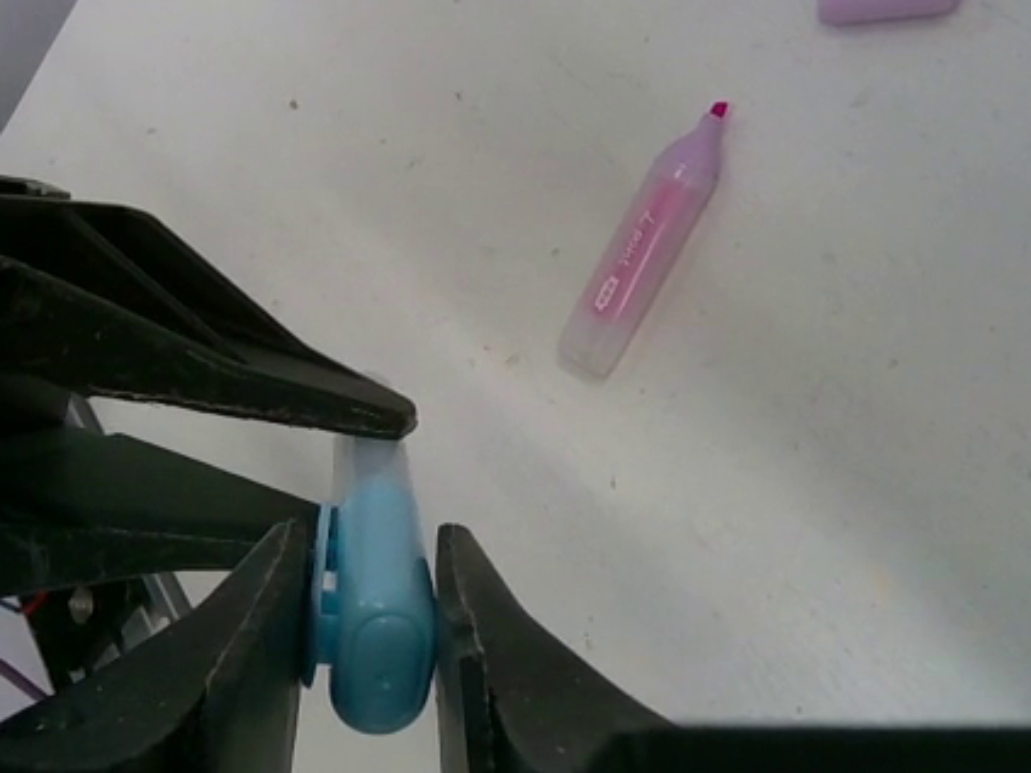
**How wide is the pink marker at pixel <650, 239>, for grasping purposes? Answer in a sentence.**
The width of the pink marker at pixel <650, 239> is 2.3 centimetres.

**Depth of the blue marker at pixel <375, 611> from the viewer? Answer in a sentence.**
From the viewpoint of this photo, the blue marker at pixel <375, 611> is 12.4 centimetres away.

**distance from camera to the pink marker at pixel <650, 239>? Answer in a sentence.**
Looking through the camera, the pink marker at pixel <650, 239> is about 33.4 centimetres away.

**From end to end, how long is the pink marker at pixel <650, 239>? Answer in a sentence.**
The overall length of the pink marker at pixel <650, 239> works out to 10.5 centimetres.

